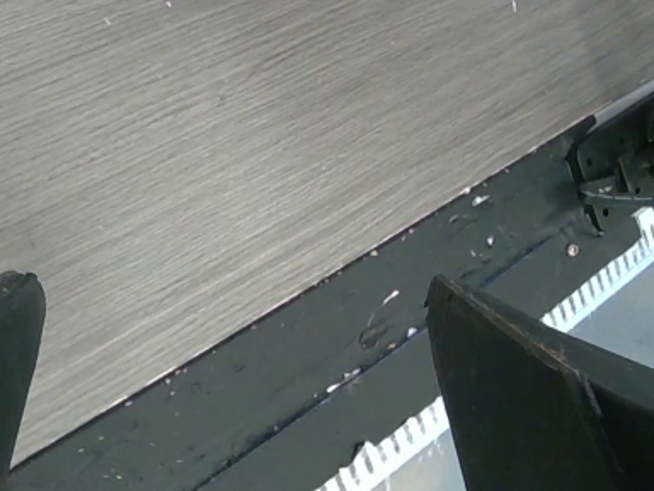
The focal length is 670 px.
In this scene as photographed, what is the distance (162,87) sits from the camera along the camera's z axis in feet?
1.09

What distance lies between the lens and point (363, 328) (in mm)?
407

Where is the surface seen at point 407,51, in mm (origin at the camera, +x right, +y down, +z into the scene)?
(50, -120, 417)

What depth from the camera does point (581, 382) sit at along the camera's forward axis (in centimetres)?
9.1

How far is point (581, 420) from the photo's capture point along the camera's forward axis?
3.47 inches

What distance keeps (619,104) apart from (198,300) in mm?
366

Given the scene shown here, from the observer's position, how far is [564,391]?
9.2 centimetres

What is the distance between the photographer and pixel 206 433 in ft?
1.16

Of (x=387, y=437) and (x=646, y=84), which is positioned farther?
(x=646, y=84)

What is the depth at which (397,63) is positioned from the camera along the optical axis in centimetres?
41.3

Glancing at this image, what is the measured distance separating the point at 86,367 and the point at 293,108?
17.8 cm

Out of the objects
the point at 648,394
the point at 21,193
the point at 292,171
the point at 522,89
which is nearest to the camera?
the point at 648,394

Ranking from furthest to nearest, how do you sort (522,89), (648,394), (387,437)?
(522,89)
(387,437)
(648,394)

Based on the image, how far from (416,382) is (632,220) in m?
0.23

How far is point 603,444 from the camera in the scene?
84 millimetres

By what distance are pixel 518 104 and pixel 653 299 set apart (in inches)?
8.06

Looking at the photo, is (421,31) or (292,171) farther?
(421,31)

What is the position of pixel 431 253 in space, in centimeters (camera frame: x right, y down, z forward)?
(6.5, 0.4, 43.3)

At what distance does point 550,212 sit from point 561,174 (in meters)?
0.03

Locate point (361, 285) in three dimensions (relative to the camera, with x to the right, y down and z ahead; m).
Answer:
(0.020, 0.023, 0.406)

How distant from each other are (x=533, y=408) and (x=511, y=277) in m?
0.38

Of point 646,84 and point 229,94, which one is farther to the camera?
point 646,84

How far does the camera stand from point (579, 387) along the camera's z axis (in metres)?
0.09
